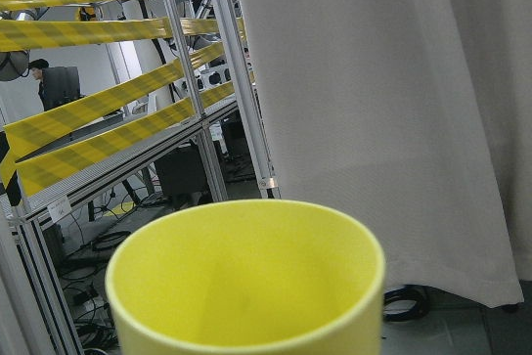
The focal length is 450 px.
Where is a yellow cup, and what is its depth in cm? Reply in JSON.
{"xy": [243, 285], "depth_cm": 15.6}
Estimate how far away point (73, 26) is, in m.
1.477
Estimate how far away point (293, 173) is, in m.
0.834
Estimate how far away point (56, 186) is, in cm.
132.6
